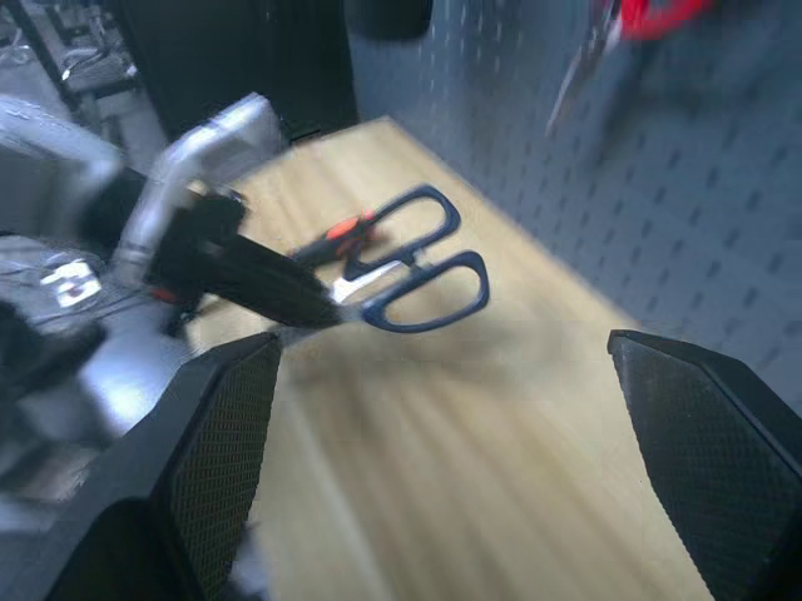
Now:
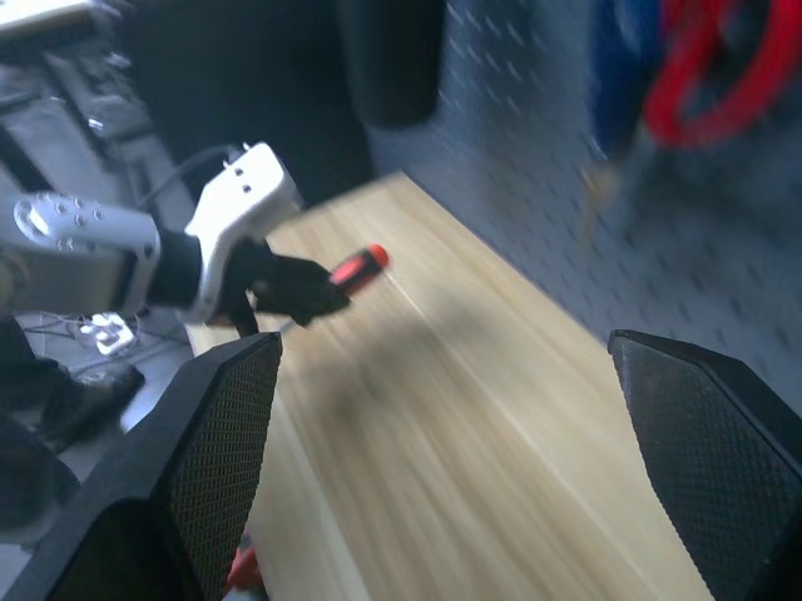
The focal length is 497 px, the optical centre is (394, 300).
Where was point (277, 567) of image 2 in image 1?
hidden
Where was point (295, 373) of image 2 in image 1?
hidden
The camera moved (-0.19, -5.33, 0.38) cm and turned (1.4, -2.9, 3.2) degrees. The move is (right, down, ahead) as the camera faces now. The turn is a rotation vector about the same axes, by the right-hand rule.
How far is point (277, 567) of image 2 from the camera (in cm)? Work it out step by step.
In image 1: hidden, so can't triangulate
Depth ≈ 31.4 cm
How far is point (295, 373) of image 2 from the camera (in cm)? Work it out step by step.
In image 1: hidden, so can't triangulate
Depth ≈ 41.7 cm
